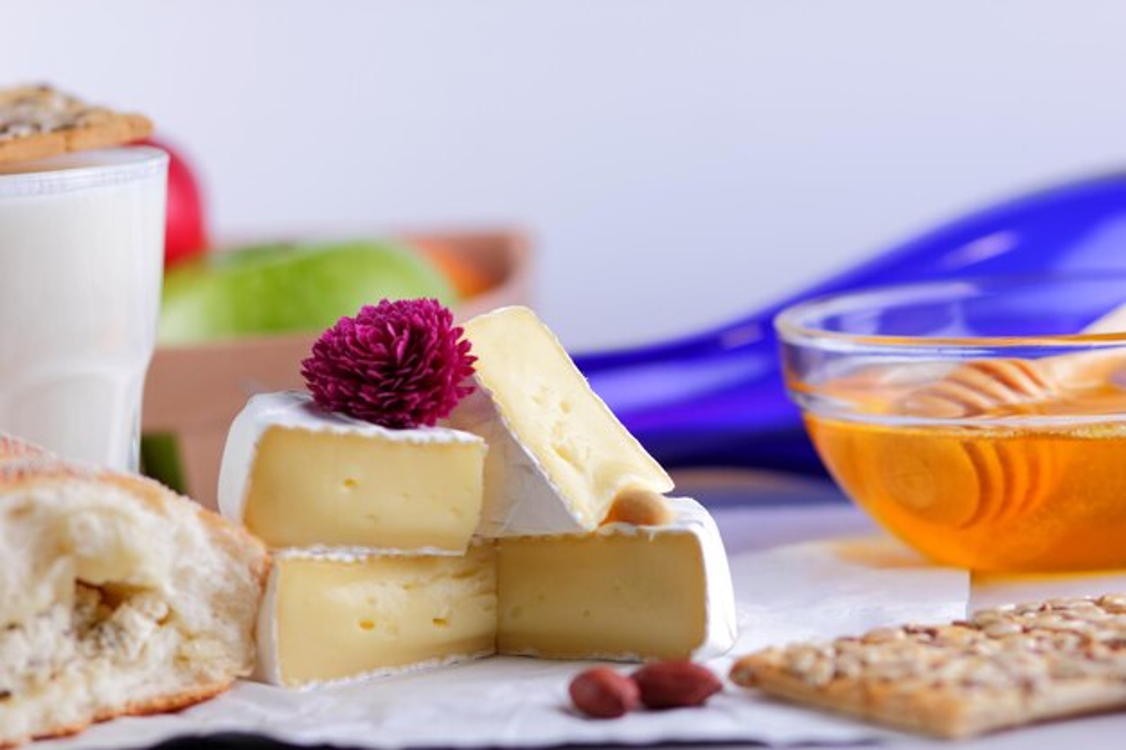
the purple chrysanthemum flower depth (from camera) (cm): 67.1
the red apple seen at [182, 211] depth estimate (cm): 102.1
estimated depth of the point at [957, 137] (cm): 125.5
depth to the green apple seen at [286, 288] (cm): 92.3
